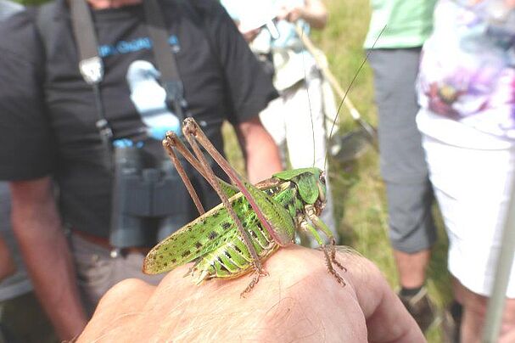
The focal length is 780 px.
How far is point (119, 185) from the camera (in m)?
2.26
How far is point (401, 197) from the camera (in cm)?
272.6
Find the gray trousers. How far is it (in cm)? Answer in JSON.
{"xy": [403, 149], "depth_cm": 269.1}
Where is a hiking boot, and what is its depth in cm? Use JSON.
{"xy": [420, 308], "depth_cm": 284.0}
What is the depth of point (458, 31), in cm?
221.7
